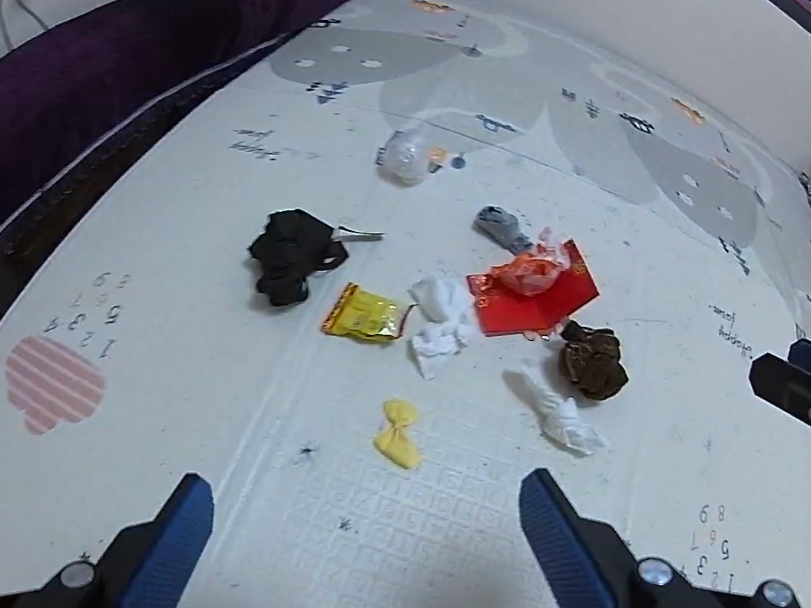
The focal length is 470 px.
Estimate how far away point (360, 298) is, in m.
0.498
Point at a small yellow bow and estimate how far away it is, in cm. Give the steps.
Location: (399, 434)
Edges: (393, 399), (398, 466)
Apparent size = √((398 − 393)² + (466 − 399)²) = 67 px
Actual size ≈ 6.8 cm
Depth = focal length × actual size ÷ apparent size = 470 × 6.8 ÷ 67 = 47.7 cm
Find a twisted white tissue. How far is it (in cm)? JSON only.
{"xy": [555, 414], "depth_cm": 45.7}
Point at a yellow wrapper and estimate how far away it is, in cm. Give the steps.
Location: (362, 314)
Edges: (333, 306), (401, 332)
Apparent size = √((401 − 333)² + (332 − 306)²) = 73 px
Actual size ≈ 7.7 cm
Depth = focal length × actual size ÷ apparent size = 470 × 7.7 ÷ 73 = 49.6 cm
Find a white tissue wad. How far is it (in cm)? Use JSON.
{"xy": [439, 318], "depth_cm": 50.7}
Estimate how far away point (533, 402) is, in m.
0.487
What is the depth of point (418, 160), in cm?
58.2
